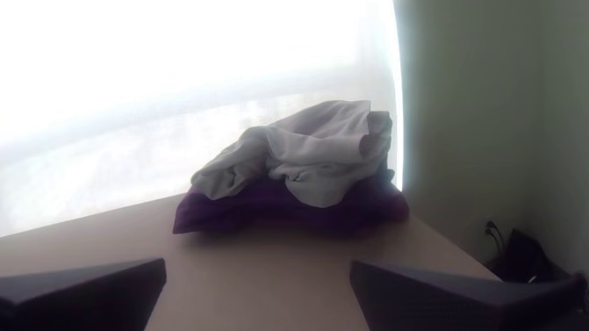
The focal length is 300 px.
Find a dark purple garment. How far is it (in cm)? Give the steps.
Position in the image: (264, 205)
Edge pixels: (175, 215), (406, 201)
Size in pixels = √((406 − 175)² + (215 − 201)²) = 231 px
Real size ≈ 29.4 cm
Depth = focal length × real size / size in pixels = 300 × 29.4 / 231 = 38.2 cm
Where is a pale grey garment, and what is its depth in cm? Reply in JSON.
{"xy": [319, 150], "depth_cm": 30.2}
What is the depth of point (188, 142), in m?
0.736
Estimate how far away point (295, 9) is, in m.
0.648
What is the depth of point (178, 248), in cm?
37.3
